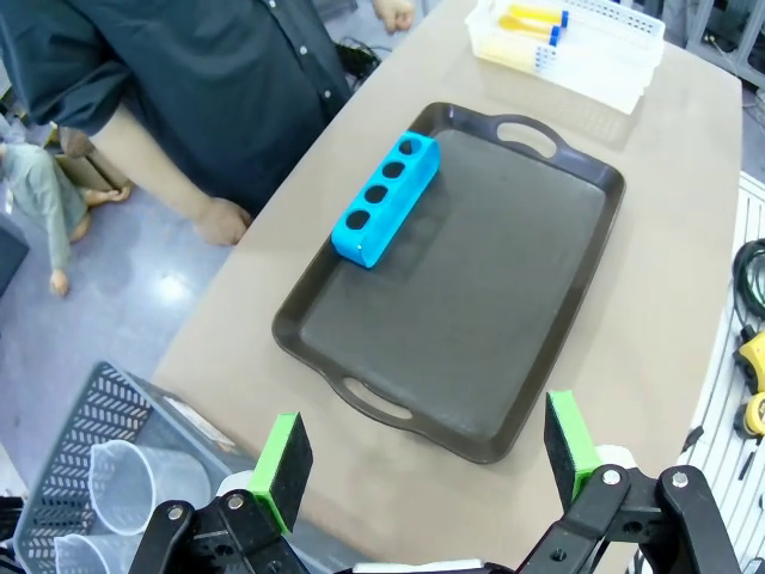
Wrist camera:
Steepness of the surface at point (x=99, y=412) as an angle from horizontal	87°
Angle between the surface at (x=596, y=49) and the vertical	86°
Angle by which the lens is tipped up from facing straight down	24°
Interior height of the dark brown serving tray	25 mm
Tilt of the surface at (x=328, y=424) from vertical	90°
